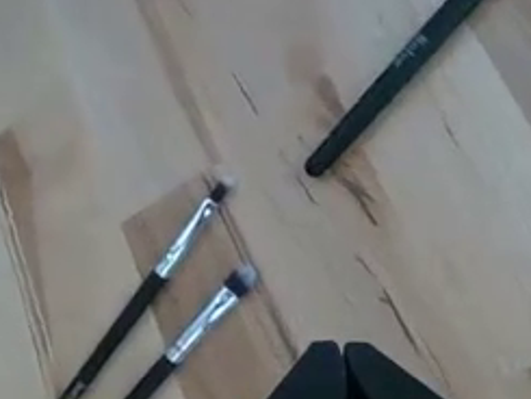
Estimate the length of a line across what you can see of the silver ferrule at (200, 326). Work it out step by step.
True size ~ 3.0 cm
Endpoints: (170, 361), (231, 293)
Apparent size = sqrt((231 - 170)**2 + (361 - 293)**2) = 91 px
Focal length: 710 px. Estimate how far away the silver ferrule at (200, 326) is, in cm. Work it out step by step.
Distance = focal length * true size / apparent size = 710 * 3.0 / 91 = 23.4 cm
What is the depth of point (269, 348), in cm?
21.6
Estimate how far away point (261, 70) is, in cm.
23.2
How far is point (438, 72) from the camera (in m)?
0.206
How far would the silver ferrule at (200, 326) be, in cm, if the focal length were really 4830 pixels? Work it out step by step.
Distance = focal length * true size / apparent size = 4830 * 3.0 / 91 = 159.2 cm
